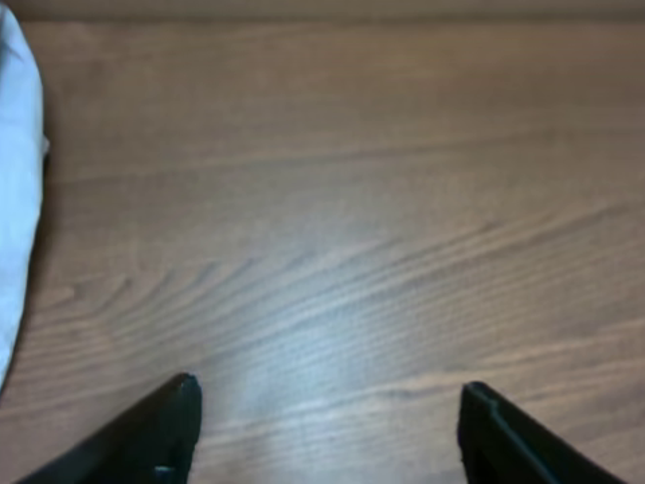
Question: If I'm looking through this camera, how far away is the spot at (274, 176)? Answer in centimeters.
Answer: Estimated at 39.3 cm.

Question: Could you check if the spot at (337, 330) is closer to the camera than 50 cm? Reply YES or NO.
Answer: YES

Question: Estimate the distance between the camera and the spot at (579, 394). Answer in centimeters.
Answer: Depth: 37.4 cm.

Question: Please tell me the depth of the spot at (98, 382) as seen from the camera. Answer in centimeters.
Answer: It's about 30.9 cm away.

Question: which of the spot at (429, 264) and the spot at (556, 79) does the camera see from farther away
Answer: The spot at (556, 79) lies farther out.

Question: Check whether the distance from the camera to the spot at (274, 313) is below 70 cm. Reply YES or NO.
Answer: YES

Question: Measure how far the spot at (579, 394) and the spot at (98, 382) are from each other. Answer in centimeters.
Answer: Roughly 39.0 cm in a straight line.

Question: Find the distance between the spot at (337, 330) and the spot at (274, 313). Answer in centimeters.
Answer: Looks like 5.3 cm.

